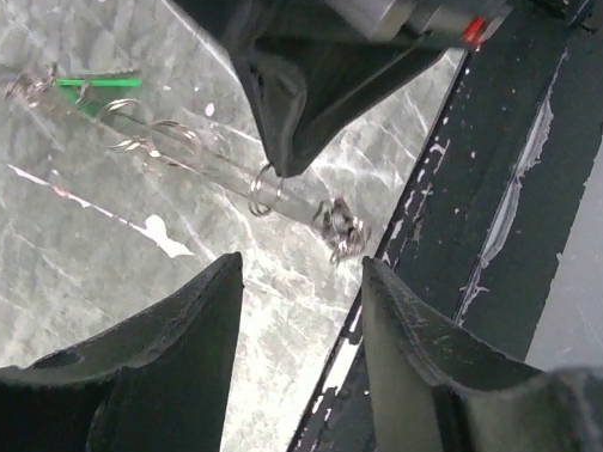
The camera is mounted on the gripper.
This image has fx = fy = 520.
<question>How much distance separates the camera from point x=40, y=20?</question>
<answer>About 30.8 centimeters.</answer>
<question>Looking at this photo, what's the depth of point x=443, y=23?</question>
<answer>About 12.5 centimeters.</answer>
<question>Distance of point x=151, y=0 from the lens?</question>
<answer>About 32.0 centimeters.</answer>
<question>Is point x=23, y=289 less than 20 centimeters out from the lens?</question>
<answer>No.</answer>
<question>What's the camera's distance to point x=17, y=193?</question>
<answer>About 29.8 centimeters.</answer>
